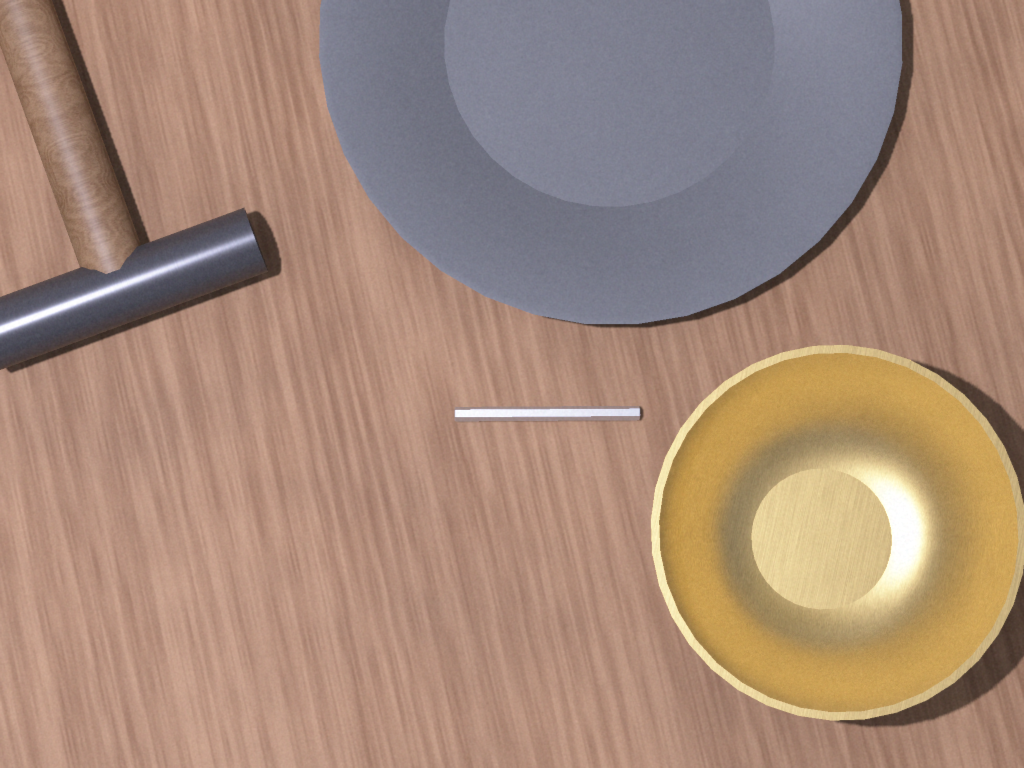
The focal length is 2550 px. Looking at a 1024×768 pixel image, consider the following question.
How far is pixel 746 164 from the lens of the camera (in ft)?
3.28

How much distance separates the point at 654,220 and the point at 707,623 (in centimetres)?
16.0

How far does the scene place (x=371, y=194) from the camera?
38.88 inches

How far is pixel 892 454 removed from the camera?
3.231ft

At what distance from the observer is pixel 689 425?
3.092ft

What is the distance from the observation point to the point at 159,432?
99.3 centimetres

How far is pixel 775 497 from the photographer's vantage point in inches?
38.89

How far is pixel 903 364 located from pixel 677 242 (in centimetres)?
10.5

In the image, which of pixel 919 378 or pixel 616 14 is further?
pixel 616 14

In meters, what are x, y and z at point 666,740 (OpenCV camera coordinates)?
(0.059, 0.137, 0.980)

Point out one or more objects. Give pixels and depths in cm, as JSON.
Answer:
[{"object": "bowl", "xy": [838, 532], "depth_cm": 98.6}]

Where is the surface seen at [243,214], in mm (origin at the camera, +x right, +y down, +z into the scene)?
(-103, -65, 980)

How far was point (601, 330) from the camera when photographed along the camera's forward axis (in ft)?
3.28

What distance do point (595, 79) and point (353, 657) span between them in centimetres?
24.5

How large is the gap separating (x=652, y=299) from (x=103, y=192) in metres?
0.21

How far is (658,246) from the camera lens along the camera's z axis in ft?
3.26
